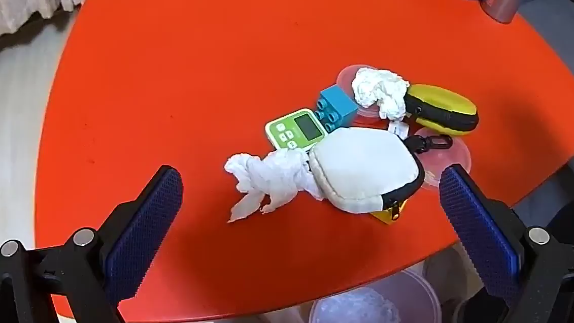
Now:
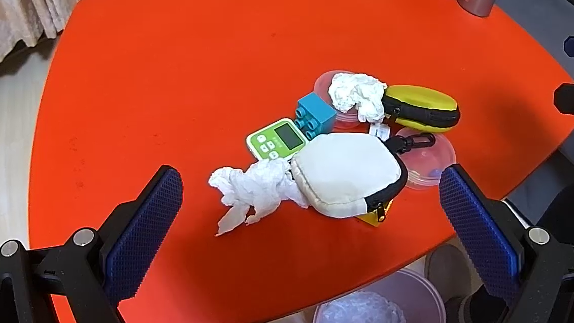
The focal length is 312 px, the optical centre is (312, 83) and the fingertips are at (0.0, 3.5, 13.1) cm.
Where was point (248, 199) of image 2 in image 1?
[264, 188]
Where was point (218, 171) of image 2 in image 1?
[235, 157]
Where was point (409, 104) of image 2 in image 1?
[430, 104]
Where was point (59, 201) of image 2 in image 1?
[68, 178]
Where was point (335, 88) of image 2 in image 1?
[358, 82]
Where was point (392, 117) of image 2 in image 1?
[412, 116]
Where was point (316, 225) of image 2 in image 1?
[330, 218]
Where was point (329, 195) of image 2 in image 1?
[345, 190]
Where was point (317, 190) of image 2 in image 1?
[334, 183]
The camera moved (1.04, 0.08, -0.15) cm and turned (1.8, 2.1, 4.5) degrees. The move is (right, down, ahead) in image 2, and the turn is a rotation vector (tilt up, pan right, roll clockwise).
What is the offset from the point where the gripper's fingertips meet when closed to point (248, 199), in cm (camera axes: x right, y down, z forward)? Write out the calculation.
Same point in image 1: (264, 188)
Lens distortion: too large to triangulate
Depth by eye: about 21.2 cm
Right of the camera: about -4.6 cm
Down from the camera: about 8.4 cm
Offset = (right, down, depth) - fingertips = (-4.6, 8.4, 21.2) - (0.0, 3.5, 13.1) = (-4.6, 4.9, 8.1) cm
Is that point where the fingertips would close? no
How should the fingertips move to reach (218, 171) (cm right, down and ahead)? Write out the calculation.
Same point in image 1: (235, 157)
Lens distortion: too large to triangulate
Depth by eye: about 23.9 cm
Right of the camera: about -7.6 cm
Down from the camera: about 7.2 cm
Offset = (right, down, depth) - fingertips = (-7.6, 7.2, 23.9) - (0.0, 3.5, 13.1) = (-7.6, 3.7, 10.8) cm
Is that point where the fingertips would close? no
